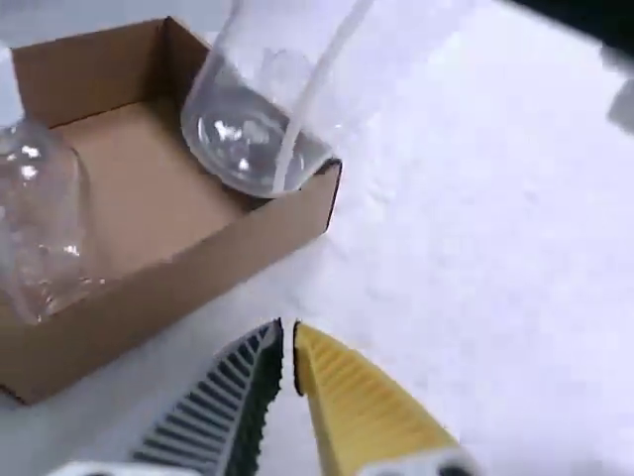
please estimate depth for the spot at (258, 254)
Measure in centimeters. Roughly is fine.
Maybe 24cm.
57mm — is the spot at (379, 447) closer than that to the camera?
no
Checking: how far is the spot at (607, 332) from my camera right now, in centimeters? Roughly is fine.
About 24cm from the camera.
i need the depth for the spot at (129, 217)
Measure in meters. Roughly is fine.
Looks like 0.27m.
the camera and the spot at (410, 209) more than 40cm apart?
no
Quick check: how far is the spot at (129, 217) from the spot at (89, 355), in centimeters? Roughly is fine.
Roughly 9cm.
